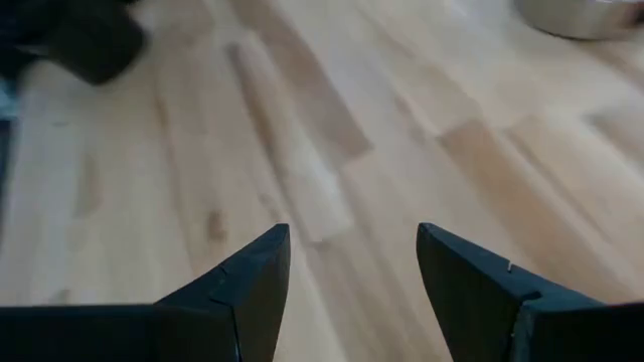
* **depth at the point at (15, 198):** 385 mm
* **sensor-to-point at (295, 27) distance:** 371 mm
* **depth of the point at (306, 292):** 237 mm
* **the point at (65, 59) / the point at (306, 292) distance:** 417 mm
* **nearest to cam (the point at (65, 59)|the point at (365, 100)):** the point at (365, 100)
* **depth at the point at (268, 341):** 80 mm
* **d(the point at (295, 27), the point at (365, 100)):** 145 mm
